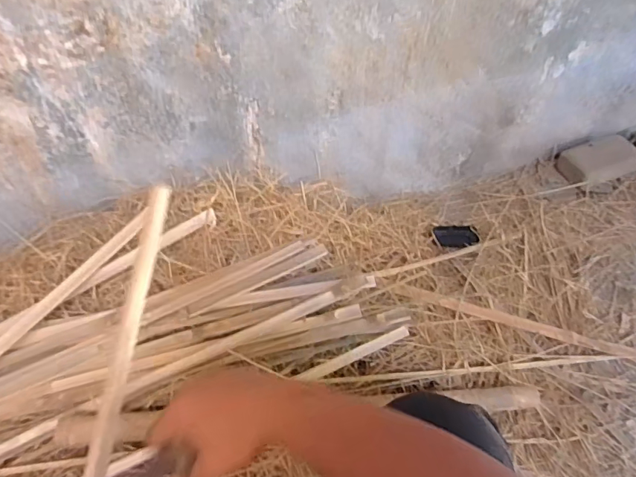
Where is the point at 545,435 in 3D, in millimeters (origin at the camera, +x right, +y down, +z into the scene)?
(409, 353, 824)

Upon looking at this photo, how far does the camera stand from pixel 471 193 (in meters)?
1.18

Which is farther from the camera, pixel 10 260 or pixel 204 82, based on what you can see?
pixel 10 260

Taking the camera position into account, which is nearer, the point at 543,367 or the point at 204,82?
the point at 204,82

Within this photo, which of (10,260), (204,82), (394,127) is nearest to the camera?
(204,82)

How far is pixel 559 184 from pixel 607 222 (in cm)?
14.7

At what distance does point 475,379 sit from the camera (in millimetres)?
883

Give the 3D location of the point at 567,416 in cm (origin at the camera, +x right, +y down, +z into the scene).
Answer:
(45.3, 32.3, 83.4)

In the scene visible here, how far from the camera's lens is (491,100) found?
1.03m

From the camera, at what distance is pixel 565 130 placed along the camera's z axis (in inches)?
46.18

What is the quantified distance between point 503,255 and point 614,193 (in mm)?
377

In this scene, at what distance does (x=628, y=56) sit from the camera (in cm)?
102.1

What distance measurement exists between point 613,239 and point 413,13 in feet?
2.36

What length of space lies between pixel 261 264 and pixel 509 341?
0.52m

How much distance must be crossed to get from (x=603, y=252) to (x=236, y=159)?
32.94 inches

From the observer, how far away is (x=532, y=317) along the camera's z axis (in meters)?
0.98

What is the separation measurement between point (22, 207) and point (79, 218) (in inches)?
3.53

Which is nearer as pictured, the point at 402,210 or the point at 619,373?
the point at 619,373

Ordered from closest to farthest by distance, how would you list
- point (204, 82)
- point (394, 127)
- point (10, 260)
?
point (204, 82)
point (10, 260)
point (394, 127)

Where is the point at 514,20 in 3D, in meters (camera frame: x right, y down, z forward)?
(0.367, -0.405, 0.871)

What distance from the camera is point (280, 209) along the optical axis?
3.058 feet

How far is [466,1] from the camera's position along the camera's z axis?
815 mm

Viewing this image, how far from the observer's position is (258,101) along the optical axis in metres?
0.85
